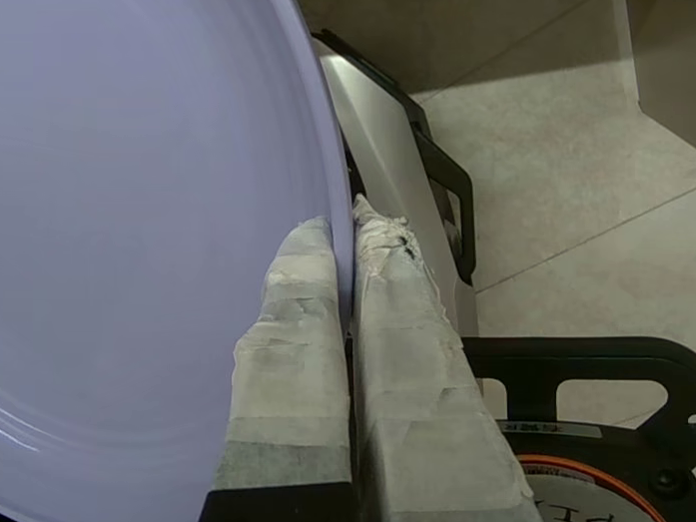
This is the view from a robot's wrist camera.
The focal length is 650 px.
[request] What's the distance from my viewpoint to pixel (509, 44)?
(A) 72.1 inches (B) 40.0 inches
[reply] (B)
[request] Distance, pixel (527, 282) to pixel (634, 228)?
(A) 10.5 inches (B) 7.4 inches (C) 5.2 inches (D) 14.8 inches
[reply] (B)
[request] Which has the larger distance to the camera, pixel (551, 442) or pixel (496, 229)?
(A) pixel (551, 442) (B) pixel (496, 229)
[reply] (B)
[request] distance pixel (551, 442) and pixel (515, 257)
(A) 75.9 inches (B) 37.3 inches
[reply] (B)
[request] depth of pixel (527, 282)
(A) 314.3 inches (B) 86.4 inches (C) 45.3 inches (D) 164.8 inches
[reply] (C)
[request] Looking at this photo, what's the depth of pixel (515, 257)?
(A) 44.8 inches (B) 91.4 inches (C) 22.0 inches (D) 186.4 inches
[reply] (A)
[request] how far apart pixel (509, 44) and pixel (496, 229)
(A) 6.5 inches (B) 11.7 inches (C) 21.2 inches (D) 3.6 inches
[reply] (B)
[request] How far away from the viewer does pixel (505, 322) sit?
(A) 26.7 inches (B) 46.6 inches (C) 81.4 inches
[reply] (B)
